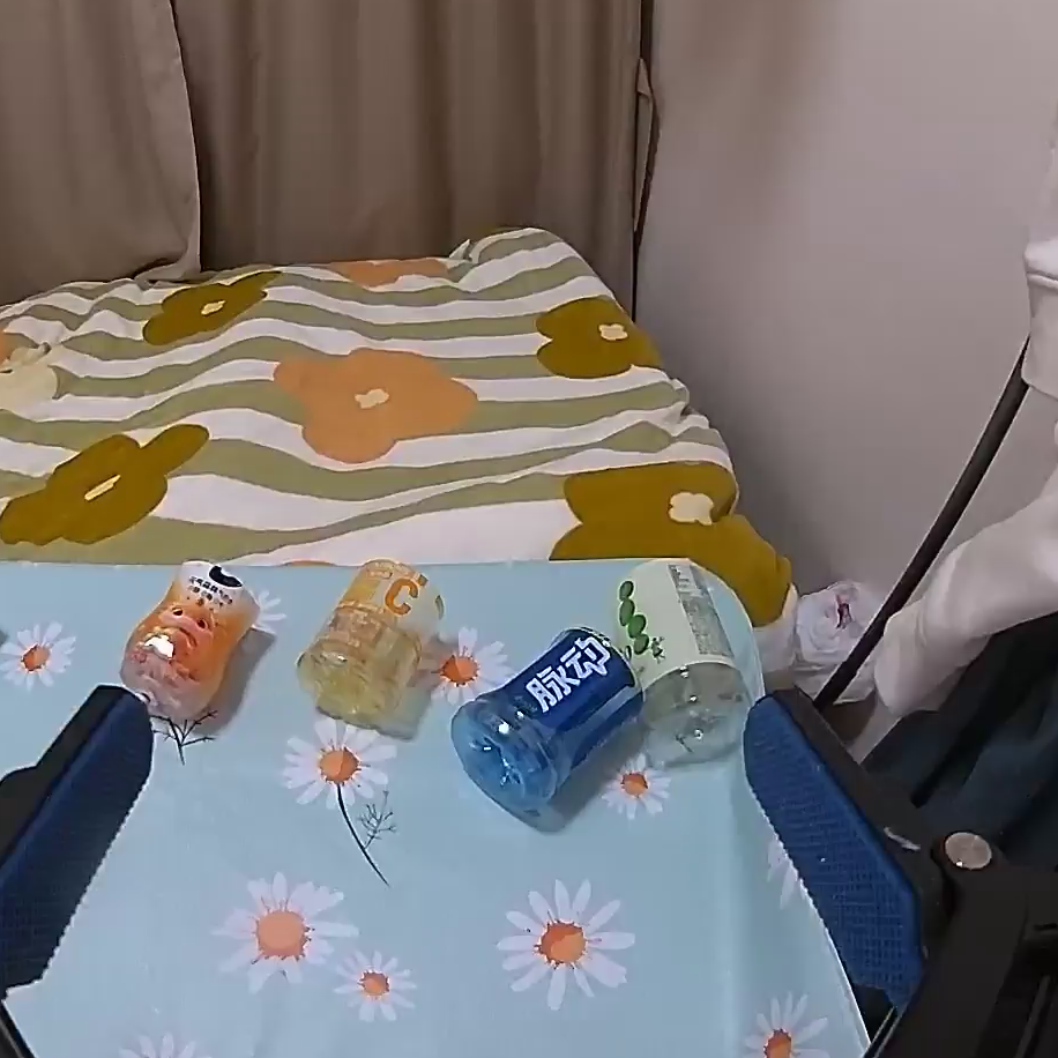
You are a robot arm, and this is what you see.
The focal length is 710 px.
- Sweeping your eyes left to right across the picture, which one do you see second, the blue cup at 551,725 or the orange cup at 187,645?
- The blue cup
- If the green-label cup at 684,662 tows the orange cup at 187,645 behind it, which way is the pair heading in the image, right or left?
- Right
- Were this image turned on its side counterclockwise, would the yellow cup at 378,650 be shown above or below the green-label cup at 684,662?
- Below
